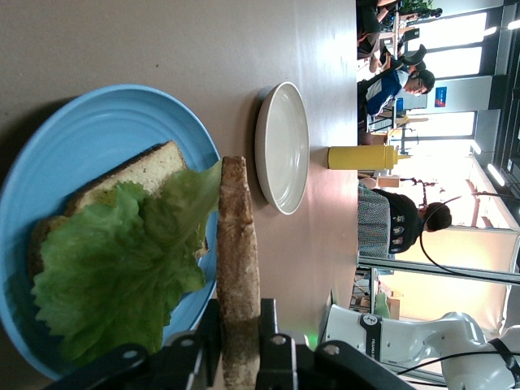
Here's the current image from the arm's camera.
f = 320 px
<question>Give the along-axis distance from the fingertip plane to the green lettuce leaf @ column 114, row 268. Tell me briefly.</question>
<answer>The green lettuce leaf @ column 114, row 268 is 0.028 metres ahead.</answer>
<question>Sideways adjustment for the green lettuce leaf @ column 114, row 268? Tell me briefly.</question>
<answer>Looks like 0.080 metres left.</answer>
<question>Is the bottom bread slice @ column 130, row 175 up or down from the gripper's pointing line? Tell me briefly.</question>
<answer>You'd move up.</answer>
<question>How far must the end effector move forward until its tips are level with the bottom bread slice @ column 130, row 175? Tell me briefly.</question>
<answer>0.062 metres or so.</answer>
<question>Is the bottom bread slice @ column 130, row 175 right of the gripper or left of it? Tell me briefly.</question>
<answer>Pretty sure it's left.</answer>
